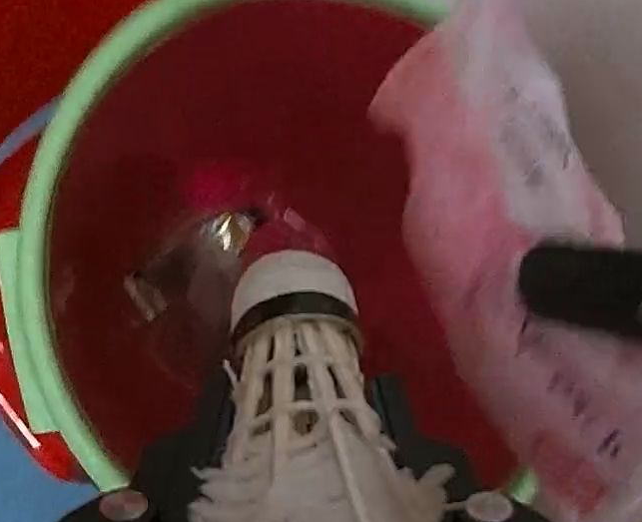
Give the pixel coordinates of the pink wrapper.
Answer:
[511, 202]

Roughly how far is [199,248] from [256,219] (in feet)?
0.153

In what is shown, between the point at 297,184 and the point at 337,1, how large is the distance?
185 millimetres

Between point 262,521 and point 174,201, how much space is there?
34.2 centimetres

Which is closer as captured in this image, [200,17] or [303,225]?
[200,17]

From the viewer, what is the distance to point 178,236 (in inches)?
16.63

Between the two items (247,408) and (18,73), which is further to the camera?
(18,73)

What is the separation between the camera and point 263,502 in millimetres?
89

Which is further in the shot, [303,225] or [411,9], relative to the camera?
[303,225]

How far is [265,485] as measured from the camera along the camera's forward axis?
3.69 inches

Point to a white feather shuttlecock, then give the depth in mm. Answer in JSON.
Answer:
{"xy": [298, 450], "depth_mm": 101}

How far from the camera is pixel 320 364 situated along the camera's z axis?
0.411 feet

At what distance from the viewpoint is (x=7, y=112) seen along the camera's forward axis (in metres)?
0.267

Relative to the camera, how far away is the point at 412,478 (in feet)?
0.310

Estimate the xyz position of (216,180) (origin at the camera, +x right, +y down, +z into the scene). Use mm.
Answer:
(-71, -55, 409)

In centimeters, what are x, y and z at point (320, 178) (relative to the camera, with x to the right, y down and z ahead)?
(-0.1, -5.4, 39.8)

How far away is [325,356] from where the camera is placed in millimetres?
129

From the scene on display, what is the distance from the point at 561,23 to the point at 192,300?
0.991 ft

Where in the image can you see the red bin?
(144, 191)

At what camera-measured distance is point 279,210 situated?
0.442m
